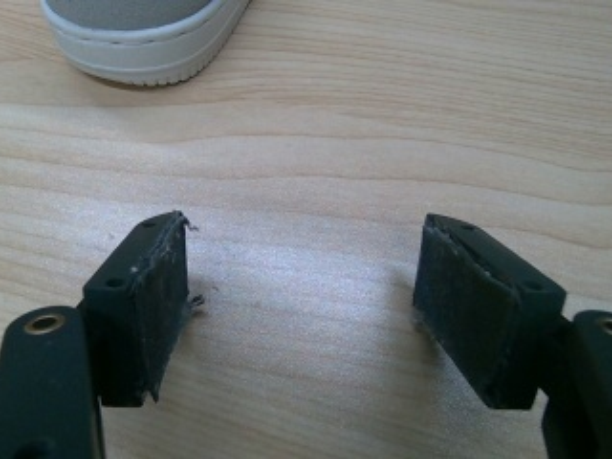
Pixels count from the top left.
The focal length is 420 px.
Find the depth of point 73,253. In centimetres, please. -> 10.9
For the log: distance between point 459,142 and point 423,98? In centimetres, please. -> 2.1
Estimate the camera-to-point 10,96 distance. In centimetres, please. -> 13.3
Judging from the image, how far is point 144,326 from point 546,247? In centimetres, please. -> 11.2
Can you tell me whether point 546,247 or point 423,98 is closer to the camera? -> point 546,247
